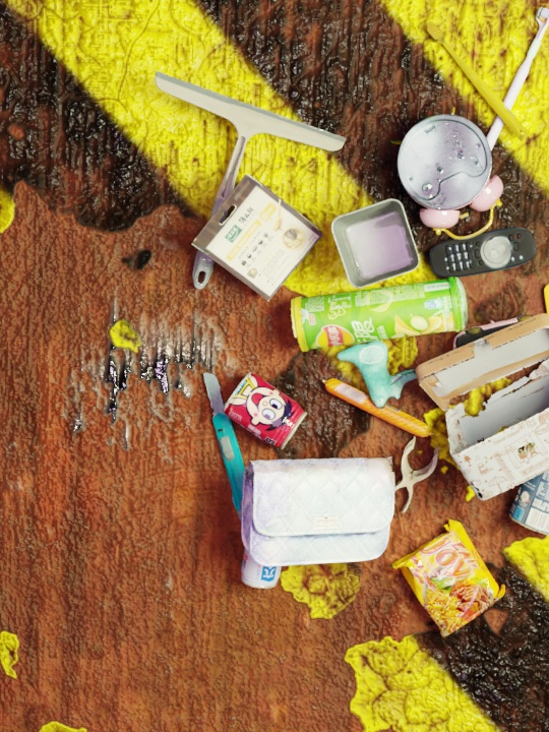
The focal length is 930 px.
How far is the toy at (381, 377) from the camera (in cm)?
122.3
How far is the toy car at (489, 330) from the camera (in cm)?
121.1
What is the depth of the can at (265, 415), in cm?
122.0
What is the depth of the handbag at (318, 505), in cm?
119.5
